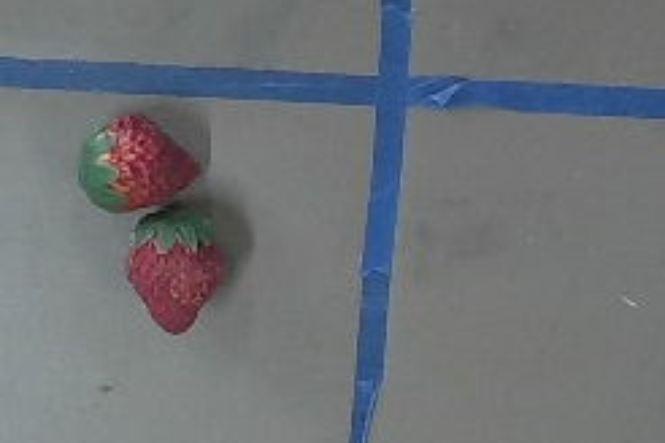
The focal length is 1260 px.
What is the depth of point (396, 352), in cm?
44.0
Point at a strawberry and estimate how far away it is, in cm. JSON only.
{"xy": [136, 168], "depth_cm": 39.4}
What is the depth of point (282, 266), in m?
0.432
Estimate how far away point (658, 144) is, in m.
0.419
